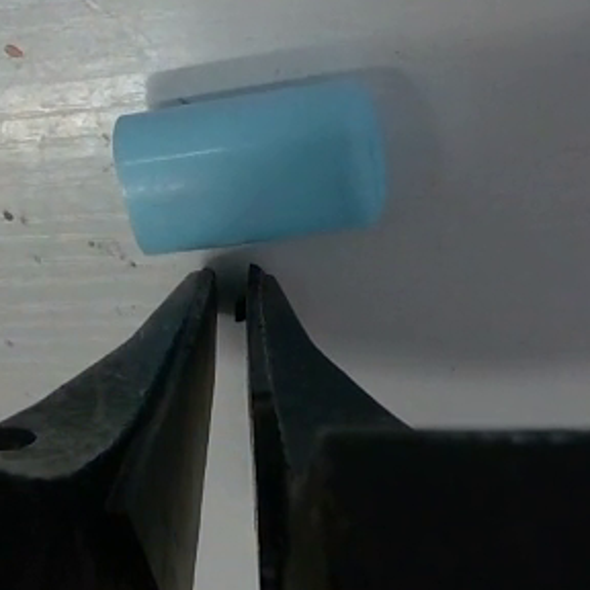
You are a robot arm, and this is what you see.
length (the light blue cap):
4.2 centimetres
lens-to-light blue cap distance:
12.6 centimetres
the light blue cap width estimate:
2.4 centimetres
